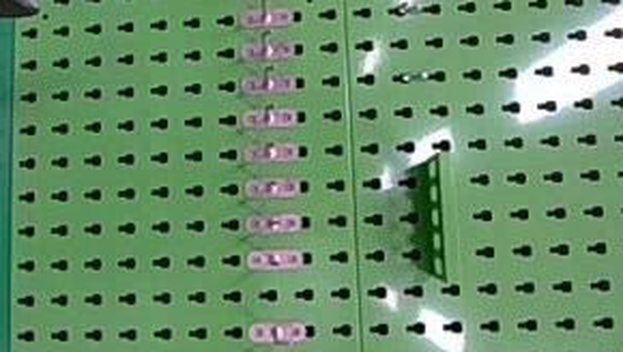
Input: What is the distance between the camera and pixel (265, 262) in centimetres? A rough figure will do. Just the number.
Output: 64
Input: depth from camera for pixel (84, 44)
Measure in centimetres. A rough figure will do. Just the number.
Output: 67
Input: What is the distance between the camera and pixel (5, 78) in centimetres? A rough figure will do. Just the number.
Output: 64
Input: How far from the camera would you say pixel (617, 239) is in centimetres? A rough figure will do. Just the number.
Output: 67
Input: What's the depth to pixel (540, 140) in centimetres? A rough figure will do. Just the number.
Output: 69
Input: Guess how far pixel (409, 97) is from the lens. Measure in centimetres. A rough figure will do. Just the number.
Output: 68
